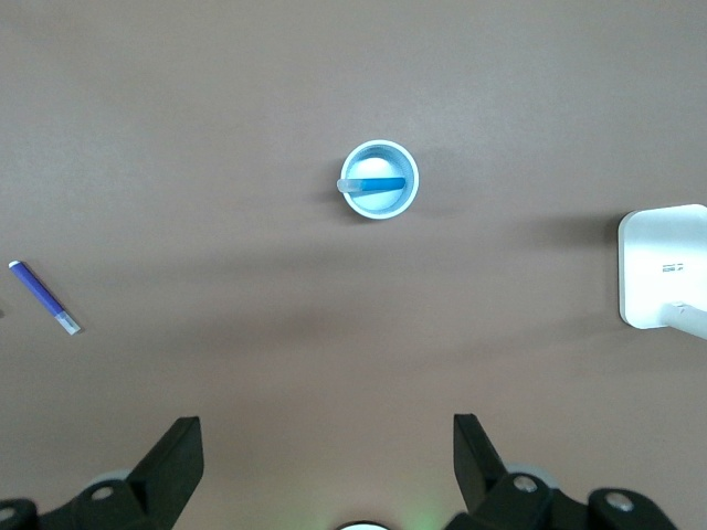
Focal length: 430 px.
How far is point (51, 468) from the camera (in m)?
0.68
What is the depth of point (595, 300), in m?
0.61
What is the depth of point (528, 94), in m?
0.56
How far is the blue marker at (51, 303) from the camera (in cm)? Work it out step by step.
Physical size ≈ 13.1 cm
Edge pixels: (13, 262), (76, 331)
Size in pixels = √((76 − 13)² + (331 − 262)²) = 93 px
Distance from the camera = focal length × physical size ÷ size in pixels = 430 × 13.1 ÷ 93 = 60.6 cm
